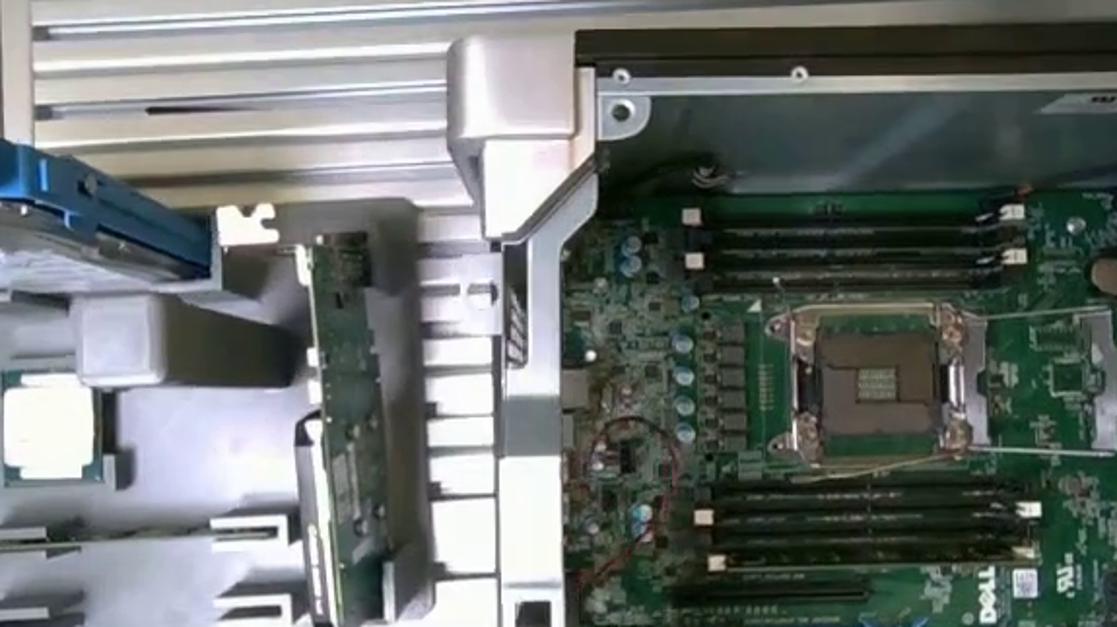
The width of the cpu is 5 cm.
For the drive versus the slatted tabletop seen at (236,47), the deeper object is the slatted tabletop.
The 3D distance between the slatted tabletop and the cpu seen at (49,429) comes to 21 cm.
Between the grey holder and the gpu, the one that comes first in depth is the grey holder.
